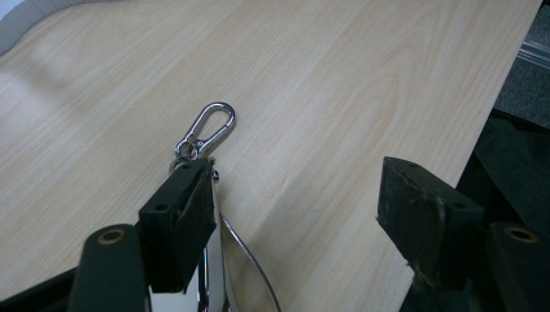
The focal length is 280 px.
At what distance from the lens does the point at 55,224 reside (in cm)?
15.2

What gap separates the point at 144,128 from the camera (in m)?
0.176

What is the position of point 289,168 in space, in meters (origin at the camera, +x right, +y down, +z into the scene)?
(0.008, 0.007, 0.163)

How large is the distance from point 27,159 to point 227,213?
12.8cm

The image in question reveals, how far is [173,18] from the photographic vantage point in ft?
0.704

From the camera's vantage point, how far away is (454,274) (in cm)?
6.8

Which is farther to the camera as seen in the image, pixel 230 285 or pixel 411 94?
pixel 411 94

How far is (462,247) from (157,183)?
146mm

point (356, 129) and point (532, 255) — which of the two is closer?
point (532, 255)

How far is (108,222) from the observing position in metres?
0.152

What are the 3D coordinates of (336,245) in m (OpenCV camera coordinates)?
(0.032, 0.046, 0.145)

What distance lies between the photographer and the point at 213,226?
0.098 meters

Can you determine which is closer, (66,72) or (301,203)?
(301,203)

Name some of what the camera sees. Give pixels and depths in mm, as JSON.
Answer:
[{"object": "shiny silver clip", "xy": [209, 131], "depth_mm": 174}]

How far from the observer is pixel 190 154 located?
6.56 inches

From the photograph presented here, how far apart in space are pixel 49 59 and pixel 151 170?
124 millimetres

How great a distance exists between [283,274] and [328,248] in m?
0.027

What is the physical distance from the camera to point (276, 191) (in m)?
0.158
